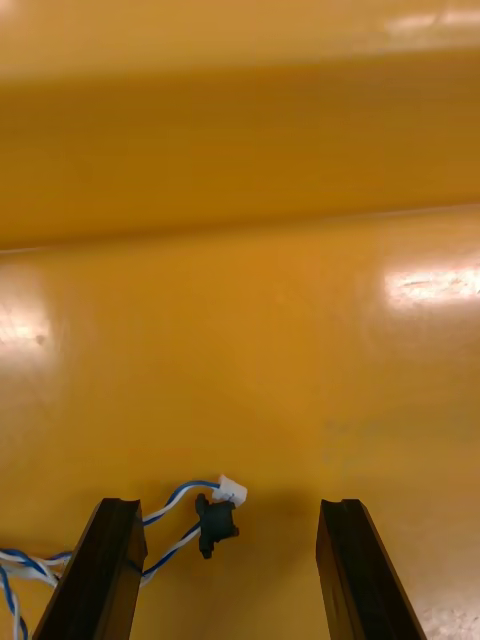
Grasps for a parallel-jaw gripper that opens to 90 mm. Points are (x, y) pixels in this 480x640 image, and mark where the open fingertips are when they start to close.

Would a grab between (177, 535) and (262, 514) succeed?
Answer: Yes

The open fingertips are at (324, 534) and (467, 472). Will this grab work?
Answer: No

